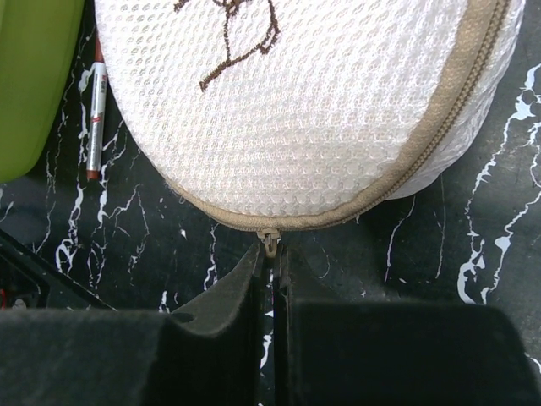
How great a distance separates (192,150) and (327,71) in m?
0.06

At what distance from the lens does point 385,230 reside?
215mm

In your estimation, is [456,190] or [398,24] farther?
[456,190]

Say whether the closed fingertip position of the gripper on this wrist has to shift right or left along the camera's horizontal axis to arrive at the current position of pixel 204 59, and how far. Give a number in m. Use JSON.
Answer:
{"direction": "left", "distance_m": 0.025}

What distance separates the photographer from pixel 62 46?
332mm

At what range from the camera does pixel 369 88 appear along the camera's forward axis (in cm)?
10.1

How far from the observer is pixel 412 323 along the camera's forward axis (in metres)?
0.03

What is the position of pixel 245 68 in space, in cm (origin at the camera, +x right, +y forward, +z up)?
(-0.8, 12.5, 4.5)

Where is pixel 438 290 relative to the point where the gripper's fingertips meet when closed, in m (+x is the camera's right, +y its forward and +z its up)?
(0.094, 0.052, -0.031)

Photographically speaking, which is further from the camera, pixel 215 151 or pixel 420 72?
pixel 215 151

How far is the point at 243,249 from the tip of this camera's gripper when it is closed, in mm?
118

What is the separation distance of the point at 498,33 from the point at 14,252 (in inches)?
18.55

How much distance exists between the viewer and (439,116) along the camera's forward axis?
0.09 metres

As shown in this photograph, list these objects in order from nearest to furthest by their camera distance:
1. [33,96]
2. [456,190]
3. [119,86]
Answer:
[119,86] → [456,190] → [33,96]

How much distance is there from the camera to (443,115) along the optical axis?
89mm

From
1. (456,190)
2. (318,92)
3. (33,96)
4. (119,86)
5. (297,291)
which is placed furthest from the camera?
(33,96)

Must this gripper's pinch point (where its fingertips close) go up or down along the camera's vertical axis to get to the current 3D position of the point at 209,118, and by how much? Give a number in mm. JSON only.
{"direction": "up", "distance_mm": 49}

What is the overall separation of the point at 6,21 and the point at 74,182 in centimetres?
13.7

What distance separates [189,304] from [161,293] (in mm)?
240

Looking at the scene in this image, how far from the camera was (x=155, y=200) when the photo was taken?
30.6cm

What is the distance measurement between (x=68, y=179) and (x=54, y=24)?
135mm

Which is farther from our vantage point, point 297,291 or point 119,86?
point 119,86

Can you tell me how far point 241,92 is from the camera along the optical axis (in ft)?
0.41

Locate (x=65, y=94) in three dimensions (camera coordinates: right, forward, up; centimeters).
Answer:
(-19.4, 36.0, 10.3)

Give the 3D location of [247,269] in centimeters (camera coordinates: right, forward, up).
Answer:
(-0.7, 10.8, -1.9)

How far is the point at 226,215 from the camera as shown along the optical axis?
13.0 cm

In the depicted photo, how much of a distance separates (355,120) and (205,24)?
0.231 feet
